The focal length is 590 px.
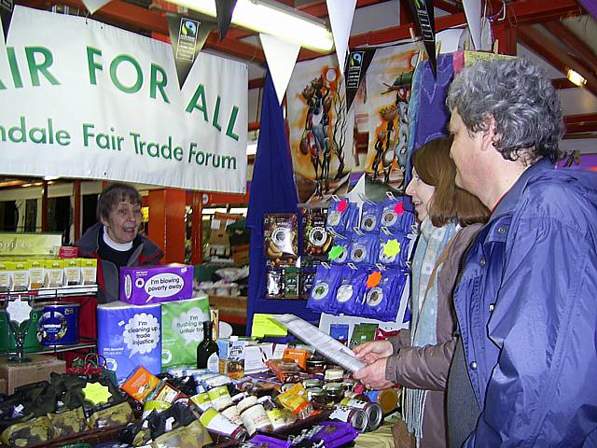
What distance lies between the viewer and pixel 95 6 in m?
3.02

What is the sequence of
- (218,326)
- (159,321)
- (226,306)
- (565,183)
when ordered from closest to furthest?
(565,183) < (159,321) < (218,326) < (226,306)

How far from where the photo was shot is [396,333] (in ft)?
10.9

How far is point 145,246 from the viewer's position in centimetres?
448

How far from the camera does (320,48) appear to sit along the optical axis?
3.95m

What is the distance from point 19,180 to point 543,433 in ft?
43.5

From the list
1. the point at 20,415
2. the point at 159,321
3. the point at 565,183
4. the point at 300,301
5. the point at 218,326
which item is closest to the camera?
the point at 565,183

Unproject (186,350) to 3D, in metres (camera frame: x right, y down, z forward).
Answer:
(-0.57, 0.64, 2.96)

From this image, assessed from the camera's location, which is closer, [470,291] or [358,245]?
[470,291]

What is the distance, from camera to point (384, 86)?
4281 mm

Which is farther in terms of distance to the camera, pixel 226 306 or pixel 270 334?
pixel 226 306

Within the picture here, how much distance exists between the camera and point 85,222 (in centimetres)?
1126

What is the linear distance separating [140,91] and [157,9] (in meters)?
0.53

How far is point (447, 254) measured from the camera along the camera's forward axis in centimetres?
242

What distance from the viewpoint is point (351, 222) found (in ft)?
12.6

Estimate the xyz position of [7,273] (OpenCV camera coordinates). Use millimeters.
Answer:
(-1356, 233, 2748)

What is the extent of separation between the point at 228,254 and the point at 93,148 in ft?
16.9

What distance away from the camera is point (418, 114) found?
3.41 m

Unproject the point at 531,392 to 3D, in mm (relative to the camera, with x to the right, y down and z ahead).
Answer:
(478, 346, 1211)

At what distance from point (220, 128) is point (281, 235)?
0.86 m

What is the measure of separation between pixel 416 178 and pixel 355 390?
41.3 inches

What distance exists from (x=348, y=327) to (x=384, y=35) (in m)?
2.23
